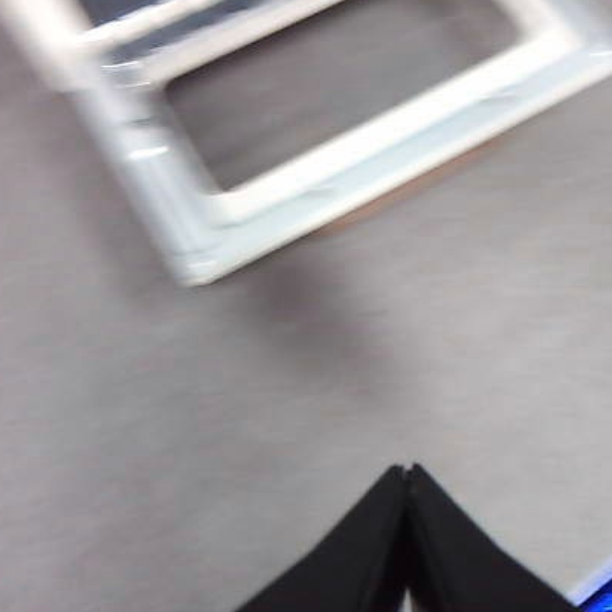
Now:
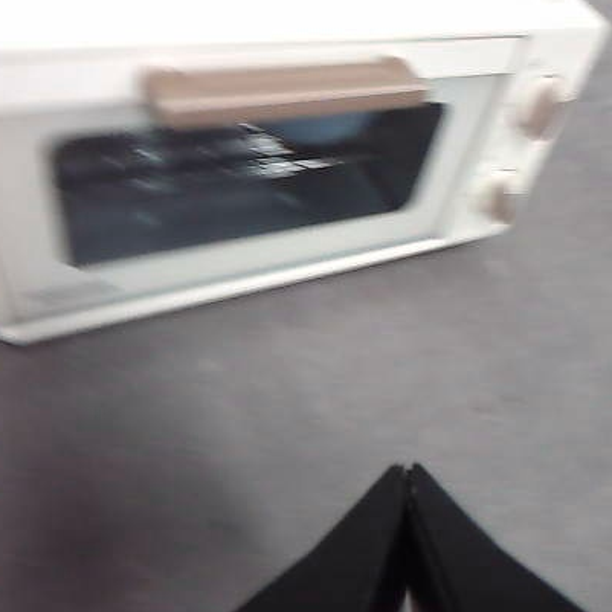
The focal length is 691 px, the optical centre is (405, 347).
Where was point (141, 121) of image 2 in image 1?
out of view
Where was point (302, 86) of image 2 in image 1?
out of view
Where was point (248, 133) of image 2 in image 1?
out of view
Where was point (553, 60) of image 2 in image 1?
out of view
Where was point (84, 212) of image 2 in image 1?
out of view
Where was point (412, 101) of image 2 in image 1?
out of view
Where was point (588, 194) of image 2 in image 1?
out of view
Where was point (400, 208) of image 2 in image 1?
out of view
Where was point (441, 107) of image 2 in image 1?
out of view
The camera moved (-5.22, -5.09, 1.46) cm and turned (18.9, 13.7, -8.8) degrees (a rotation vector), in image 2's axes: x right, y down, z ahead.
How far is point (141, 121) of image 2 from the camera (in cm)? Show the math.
Same point in image 1: out of view, so can't triangulate
Depth ~ 31.9 cm
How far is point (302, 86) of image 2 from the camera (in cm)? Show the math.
Same point in image 1: out of view, so can't triangulate
Depth ~ 32.1 cm
